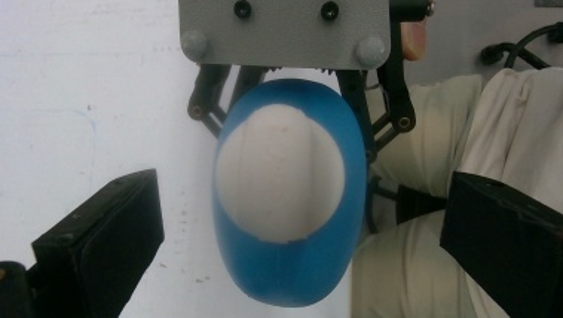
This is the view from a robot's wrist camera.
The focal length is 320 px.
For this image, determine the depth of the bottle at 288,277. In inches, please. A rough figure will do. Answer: about 4 in
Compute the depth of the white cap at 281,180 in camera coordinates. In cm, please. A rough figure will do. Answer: about 8 cm
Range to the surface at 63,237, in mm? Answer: about 60 mm
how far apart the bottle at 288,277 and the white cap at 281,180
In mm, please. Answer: about 35 mm
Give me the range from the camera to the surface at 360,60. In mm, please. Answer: about 93 mm
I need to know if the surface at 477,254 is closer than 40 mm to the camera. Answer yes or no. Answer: no
